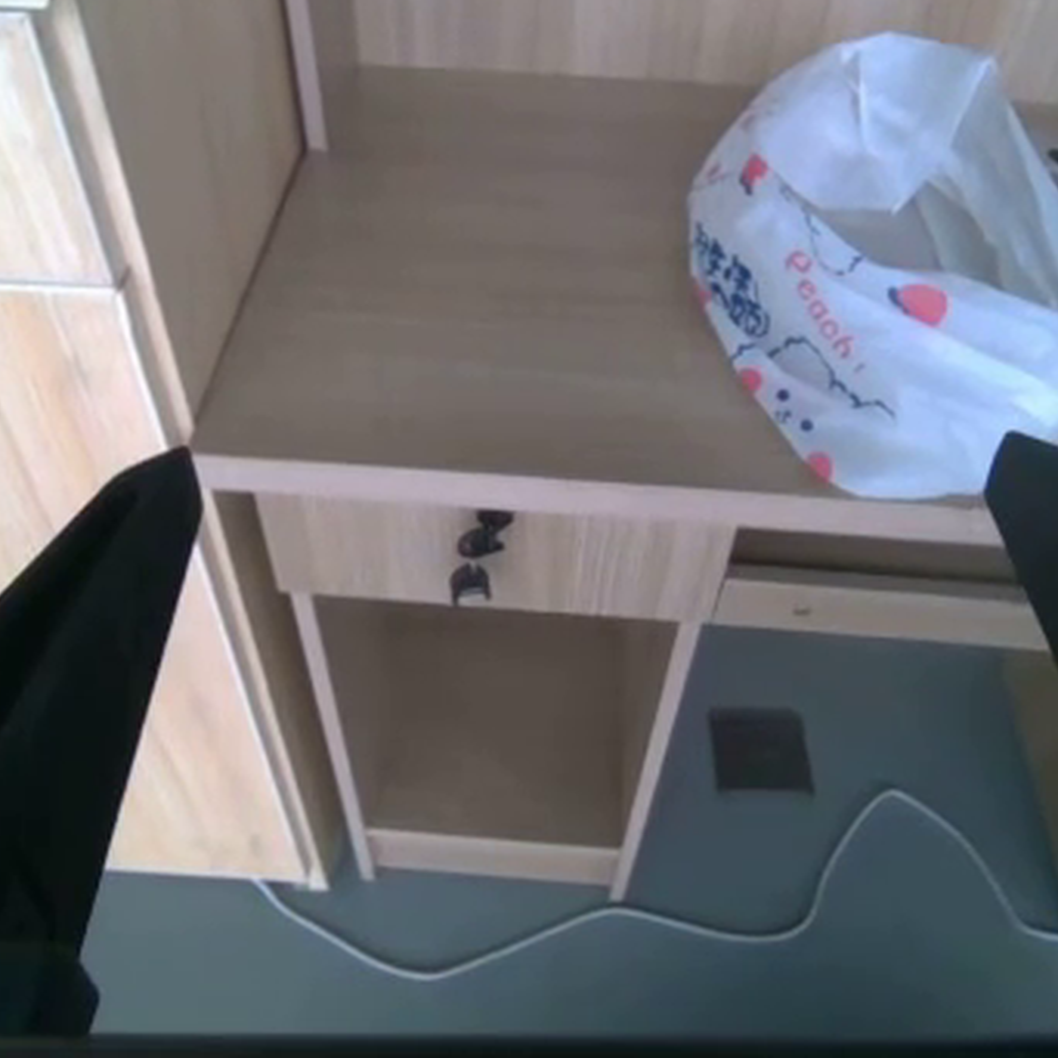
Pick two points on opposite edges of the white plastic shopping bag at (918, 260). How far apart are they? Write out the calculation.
True size ≈ 21.1 cm
Edge pixels: (733, 365), (1051, 185)
Size in pixels = √((1051 - 733)² + (365 - 185)²) = 365 px
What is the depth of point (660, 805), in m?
1.039
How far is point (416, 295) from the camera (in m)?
0.599
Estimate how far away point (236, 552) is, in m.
0.595
